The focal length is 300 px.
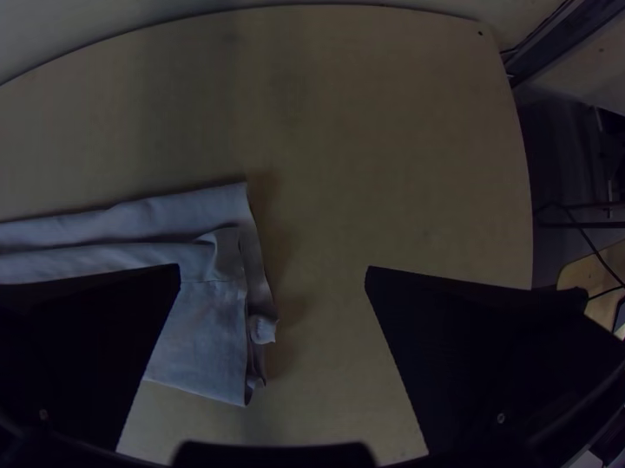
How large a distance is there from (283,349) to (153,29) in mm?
355

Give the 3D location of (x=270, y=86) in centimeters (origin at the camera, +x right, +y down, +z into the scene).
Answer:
(-3.6, -13.2, 24.2)

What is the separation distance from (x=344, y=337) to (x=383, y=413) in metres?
0.107

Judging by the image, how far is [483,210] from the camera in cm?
26.1

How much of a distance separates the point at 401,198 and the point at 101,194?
28.1 centimetres

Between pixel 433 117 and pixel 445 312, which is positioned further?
pixel 433 117

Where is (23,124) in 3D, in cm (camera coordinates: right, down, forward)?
(-35.9, -12.6, 22.0)

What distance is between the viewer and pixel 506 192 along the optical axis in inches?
10.33

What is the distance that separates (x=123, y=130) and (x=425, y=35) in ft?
1.080

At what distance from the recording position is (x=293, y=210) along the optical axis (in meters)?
0.249

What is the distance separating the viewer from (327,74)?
24.5 cm

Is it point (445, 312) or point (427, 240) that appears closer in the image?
point (445, 312)

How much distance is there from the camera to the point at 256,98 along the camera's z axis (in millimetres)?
242

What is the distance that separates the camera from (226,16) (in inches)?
9.29

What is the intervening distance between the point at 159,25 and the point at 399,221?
0.319 m

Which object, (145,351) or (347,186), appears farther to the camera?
(347,186)

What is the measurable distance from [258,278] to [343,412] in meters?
0.165

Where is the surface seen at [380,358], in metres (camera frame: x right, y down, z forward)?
(0.066, 0.118, 0.261)

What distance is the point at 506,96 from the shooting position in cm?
25.9

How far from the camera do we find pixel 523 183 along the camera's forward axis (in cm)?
26.4

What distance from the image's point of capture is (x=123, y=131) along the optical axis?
0.766 ft
